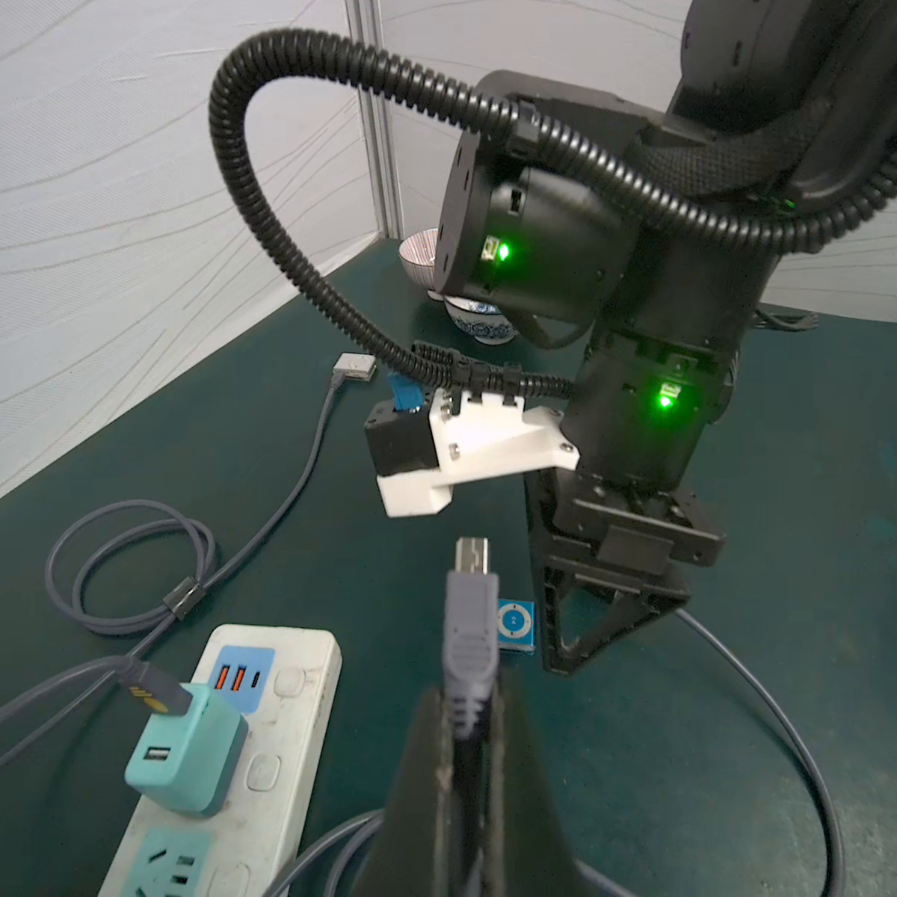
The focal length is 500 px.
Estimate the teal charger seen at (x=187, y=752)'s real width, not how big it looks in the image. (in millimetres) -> 45
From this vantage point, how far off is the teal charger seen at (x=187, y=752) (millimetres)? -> 217
